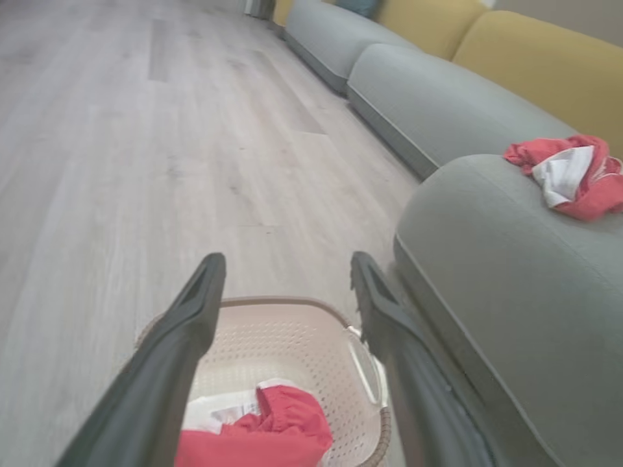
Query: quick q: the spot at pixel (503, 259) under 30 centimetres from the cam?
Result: No.
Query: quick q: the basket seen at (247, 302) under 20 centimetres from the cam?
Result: No.
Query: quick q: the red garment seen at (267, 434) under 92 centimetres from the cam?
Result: Yes.
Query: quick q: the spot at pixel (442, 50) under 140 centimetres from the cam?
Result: No.
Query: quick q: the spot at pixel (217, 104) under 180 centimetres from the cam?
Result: Yes.
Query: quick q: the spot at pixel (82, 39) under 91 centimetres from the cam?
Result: No.
